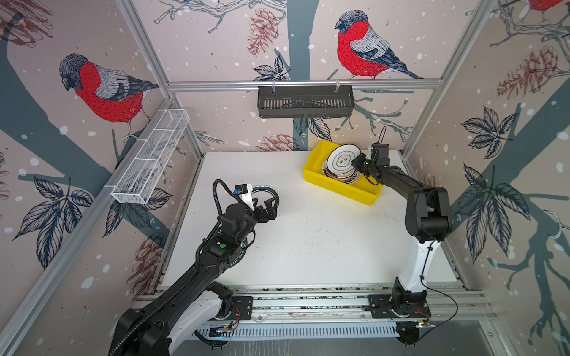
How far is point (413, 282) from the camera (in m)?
0.626
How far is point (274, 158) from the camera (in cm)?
127.3
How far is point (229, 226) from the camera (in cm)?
58.1
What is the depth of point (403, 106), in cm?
107.9
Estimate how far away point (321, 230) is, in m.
0.942
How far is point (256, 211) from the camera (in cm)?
70.2
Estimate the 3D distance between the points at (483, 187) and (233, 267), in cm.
94.8
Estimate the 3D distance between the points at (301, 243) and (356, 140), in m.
0.642
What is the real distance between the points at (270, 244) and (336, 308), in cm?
34.1
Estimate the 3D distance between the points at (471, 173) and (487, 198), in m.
0.107
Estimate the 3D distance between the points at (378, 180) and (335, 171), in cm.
30.3
